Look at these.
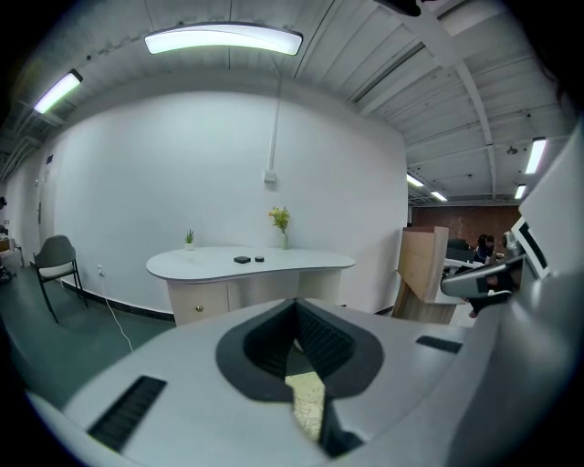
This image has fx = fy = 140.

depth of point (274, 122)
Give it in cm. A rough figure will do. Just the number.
100
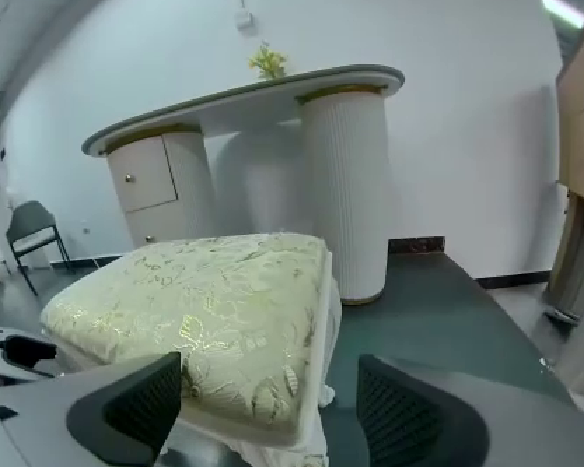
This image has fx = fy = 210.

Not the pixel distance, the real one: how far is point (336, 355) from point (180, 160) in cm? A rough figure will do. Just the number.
78
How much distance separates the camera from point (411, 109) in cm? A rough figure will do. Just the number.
87
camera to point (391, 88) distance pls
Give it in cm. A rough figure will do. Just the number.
55
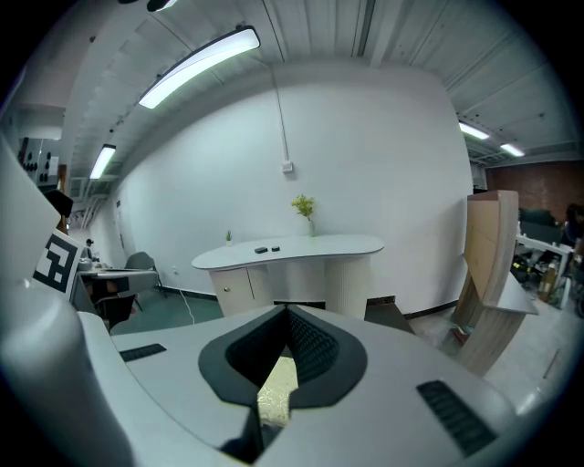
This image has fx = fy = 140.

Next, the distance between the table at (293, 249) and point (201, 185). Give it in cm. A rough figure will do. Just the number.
118
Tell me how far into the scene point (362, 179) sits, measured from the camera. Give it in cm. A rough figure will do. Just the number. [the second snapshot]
62
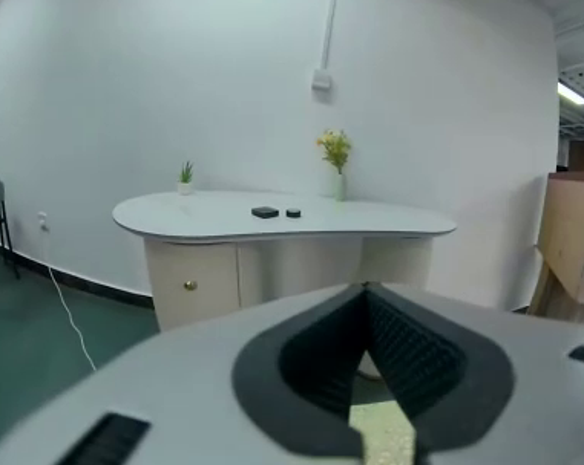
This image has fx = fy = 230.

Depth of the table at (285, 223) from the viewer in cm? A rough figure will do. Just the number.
69
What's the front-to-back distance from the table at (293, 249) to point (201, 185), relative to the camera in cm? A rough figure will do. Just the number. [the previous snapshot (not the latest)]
44
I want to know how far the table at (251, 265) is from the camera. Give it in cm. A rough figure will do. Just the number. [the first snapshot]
62
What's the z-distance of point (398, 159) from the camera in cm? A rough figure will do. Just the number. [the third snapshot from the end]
95
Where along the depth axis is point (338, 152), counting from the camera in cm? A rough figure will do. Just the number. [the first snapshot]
120
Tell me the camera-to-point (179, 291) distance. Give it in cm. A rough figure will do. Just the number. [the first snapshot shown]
44
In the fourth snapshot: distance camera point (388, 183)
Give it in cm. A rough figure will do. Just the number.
108
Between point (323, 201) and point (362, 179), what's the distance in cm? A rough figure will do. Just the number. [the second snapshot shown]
14
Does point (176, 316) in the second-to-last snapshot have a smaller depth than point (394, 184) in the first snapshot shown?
yes
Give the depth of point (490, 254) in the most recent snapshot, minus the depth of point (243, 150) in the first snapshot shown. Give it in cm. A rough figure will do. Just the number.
24
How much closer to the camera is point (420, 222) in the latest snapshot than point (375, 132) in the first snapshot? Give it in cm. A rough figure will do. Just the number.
59
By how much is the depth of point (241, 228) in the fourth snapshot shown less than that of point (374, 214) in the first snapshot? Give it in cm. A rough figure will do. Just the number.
75
